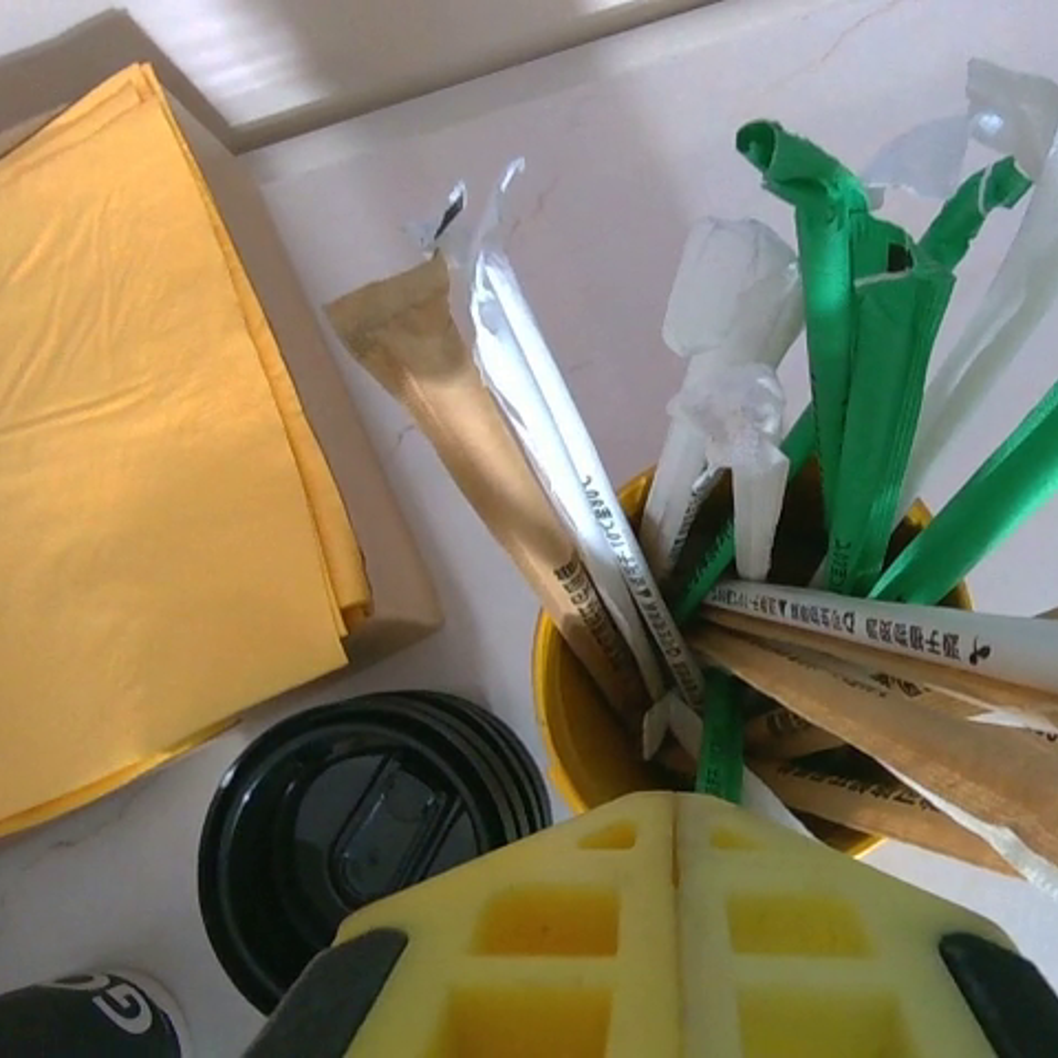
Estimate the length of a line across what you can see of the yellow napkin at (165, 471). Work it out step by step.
True size ≈ 21.0 cm
Endpoints: (165, 102), (165, 757)
Size in the image = 757 − 102 = 655 px
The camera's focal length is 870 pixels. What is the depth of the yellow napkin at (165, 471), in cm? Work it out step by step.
Depth = focal length × true size ÷ size in the image = 870 × 21.0 ÷ 655 = 27.9 cm
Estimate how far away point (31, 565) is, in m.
0.271
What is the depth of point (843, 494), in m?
0.148
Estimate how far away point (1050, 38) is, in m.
0.327
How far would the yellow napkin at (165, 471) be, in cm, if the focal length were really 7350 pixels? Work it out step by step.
Depth = focal length × true size ÷ size in the image = 7350 × 21.0 ÷ 655 = 235.6 cm
